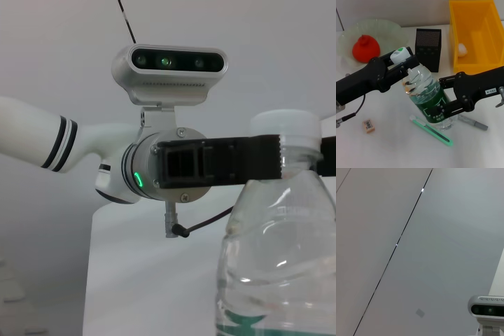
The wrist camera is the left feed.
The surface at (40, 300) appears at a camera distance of 93 cm.
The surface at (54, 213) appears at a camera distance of 86 cm.
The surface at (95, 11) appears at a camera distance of 74 cm.
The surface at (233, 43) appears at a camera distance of 78 cm.
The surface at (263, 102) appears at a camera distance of 83 cm.
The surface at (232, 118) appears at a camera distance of 84 cm.
